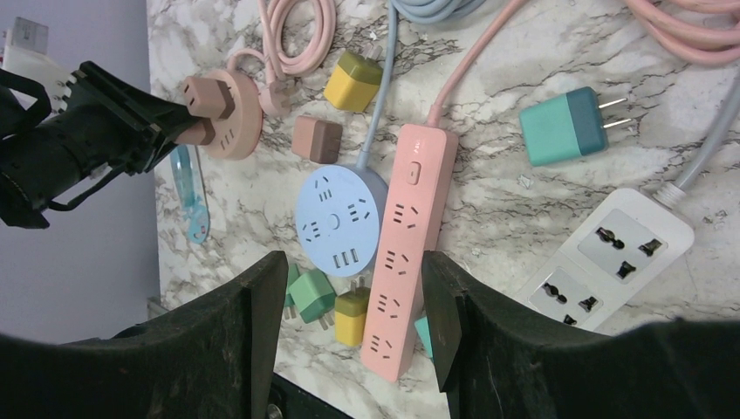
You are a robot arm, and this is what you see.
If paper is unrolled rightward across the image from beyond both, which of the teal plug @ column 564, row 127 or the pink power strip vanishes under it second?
the teal plug
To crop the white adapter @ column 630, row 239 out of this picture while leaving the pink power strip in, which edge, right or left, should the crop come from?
right
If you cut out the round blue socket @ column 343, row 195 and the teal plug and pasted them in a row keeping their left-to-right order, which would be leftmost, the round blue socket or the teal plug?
the round blue socket
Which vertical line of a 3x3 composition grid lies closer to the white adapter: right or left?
right
